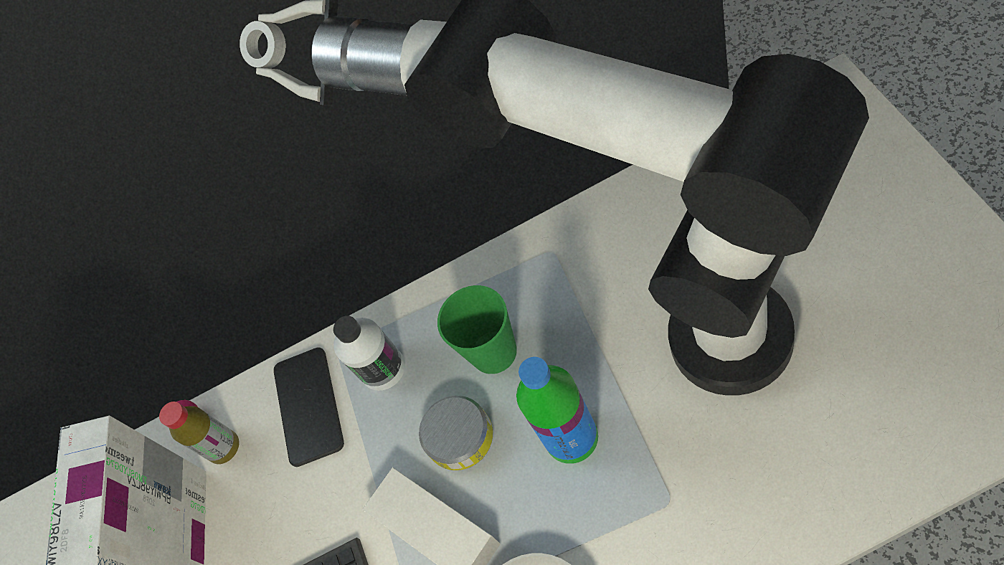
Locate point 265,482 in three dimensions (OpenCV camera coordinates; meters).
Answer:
(-0.298, 0.252, 1.192)

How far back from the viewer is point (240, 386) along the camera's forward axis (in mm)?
1269

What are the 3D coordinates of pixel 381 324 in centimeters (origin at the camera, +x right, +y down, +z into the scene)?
(-16.1, 5.6, 126.0)

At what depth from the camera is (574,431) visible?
3.355ft

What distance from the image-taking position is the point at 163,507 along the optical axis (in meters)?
1.10

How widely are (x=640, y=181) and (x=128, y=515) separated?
0.75m

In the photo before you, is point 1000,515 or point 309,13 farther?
point 1000,515

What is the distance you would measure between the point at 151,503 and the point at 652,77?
73.5cm

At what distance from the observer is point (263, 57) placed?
3.479 feet

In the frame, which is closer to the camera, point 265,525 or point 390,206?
point 265,525

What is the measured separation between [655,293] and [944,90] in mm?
1357

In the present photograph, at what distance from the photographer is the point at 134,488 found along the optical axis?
1056 millimetres

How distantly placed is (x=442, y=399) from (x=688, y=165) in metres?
0.50

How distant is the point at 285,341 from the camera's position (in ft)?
6.16

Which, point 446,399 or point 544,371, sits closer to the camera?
point 544,371

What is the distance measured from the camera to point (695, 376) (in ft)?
3.55

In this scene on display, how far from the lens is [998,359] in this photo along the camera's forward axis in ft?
3.40
